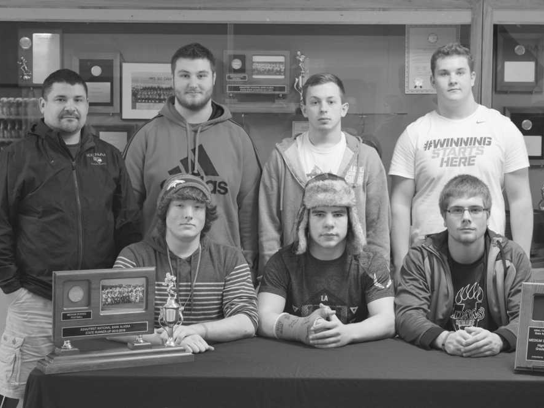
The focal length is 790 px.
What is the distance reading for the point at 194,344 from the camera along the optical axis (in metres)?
2.67

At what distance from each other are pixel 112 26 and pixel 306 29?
1175 mm

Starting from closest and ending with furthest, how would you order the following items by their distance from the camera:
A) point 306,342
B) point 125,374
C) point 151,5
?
1. point 125,374
2. point 306,342
3. point 151,5

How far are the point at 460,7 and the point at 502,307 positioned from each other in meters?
2.38

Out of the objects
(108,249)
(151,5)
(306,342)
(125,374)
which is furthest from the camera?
(151,5)

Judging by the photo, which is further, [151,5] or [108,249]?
[151,5]

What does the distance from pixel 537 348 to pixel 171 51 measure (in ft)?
10.1

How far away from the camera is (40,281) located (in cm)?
318

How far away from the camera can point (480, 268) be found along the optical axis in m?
2.95

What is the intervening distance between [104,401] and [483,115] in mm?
2209

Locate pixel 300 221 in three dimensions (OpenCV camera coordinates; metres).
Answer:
(0.11, 0.07, 3.09)

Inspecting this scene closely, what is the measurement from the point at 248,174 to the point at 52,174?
3.00 feet

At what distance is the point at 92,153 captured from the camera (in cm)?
331

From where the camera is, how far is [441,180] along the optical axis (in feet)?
11.7

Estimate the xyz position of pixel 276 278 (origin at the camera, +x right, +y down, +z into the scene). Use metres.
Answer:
(0.02, 0.29, 3.09)

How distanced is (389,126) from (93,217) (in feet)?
7.16

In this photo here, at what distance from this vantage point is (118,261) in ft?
9.88

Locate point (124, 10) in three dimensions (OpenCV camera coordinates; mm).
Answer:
(-887, -1167, 4747)

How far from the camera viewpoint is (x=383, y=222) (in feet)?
11.6

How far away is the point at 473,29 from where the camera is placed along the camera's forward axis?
4.69 meters

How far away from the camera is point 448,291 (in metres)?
2.94

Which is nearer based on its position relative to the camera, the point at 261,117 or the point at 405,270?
the point at 405,270

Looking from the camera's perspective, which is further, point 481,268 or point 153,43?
point 153,43
